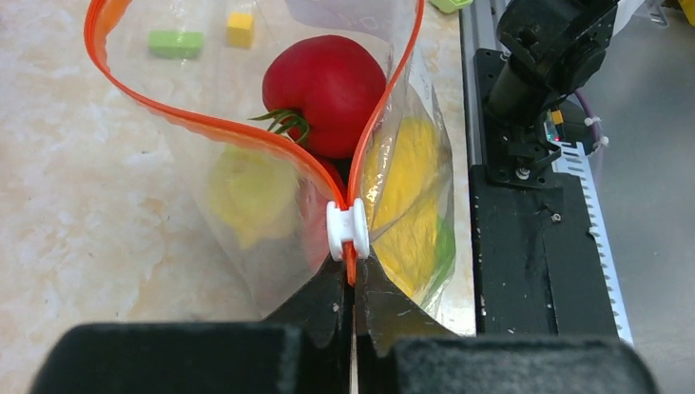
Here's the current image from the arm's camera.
Estimate the distance from the camera to pixel (684,42). I need it in centimeters. Leave out the unit.
Answer:
57.5
Which one is closer to the lens, pixel (13,222) or pixel (681,185), in this image?
Answer:
pixel (13,222)
Which of these two is further from the camera: pixel (38,349), pixel (33,104)?
Answer:
pixel (33,104)
Compute the depth of pixel (670,333) in camera coordinates. I need it in centimeters. Leave out the unit.
Answer:
33.9
If I'm looking through this camera, how far away is pixel (3,51) in centimeters? Leave out the unit.
Answer:
41.1
